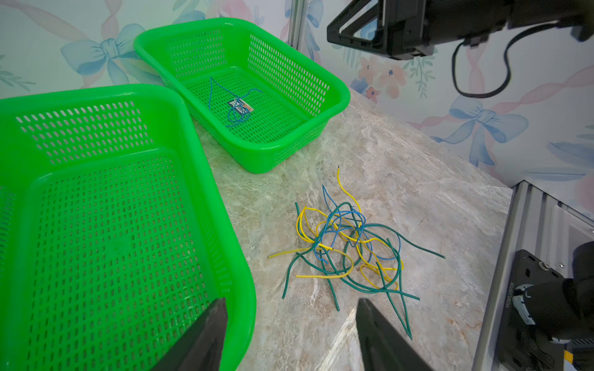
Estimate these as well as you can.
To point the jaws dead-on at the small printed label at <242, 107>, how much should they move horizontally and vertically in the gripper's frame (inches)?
4in left, 1in up
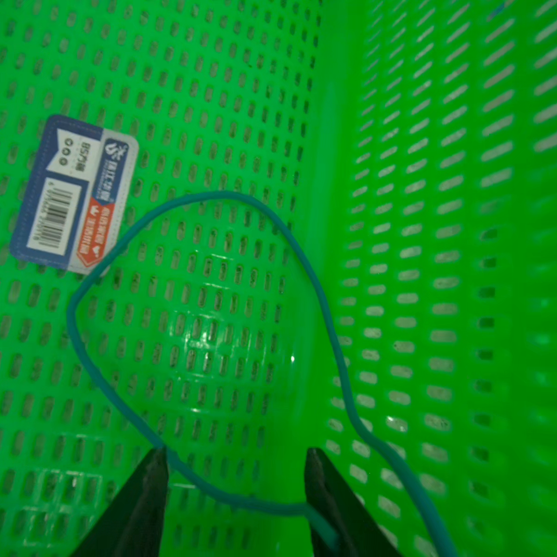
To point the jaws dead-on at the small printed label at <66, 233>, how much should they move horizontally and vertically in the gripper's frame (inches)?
3in left, 2in up
